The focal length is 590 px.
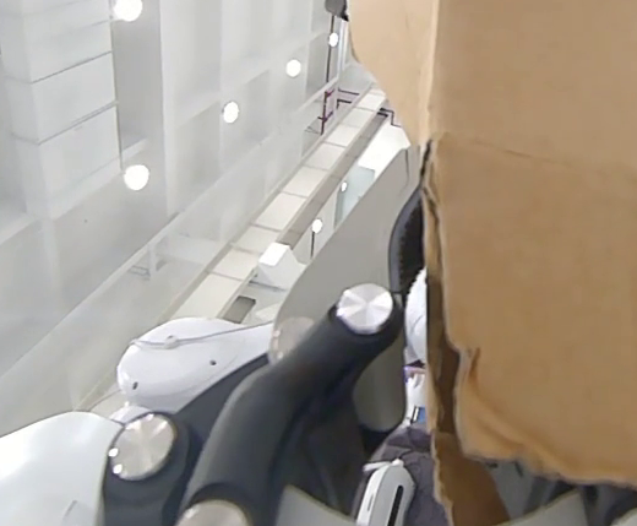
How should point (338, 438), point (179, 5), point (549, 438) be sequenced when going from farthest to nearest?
point (179, 5), point (338, 438), point (549, 438)

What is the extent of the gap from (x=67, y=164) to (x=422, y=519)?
4.767 m

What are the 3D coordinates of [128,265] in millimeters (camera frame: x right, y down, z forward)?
(-1712, -29, 5802)

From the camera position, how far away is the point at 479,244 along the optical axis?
74mm

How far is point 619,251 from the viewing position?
2.89 inches

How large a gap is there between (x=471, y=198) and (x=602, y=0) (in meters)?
0.064

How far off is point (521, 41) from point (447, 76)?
19 mm

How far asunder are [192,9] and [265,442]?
620.1 centimetres

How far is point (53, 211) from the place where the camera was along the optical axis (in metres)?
5.038

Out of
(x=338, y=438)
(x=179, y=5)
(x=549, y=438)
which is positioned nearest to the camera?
(x=549, y=438)

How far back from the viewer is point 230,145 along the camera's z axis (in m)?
6.736

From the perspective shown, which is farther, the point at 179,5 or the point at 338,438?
the point at 179,5

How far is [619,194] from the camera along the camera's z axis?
0.253ft

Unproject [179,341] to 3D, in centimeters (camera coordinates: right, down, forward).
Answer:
(-13.7, 7.2, 64.3)

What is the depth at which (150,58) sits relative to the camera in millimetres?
5337

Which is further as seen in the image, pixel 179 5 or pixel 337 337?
pixel 179 5

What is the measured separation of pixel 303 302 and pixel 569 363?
0.043m

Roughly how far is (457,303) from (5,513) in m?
0.468

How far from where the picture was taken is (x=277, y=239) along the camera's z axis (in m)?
6.692

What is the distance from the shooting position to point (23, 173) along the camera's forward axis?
4945 mm

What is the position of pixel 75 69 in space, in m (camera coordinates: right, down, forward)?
(-1.934, -1.538, 4.828)

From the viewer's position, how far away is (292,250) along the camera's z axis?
6781mm
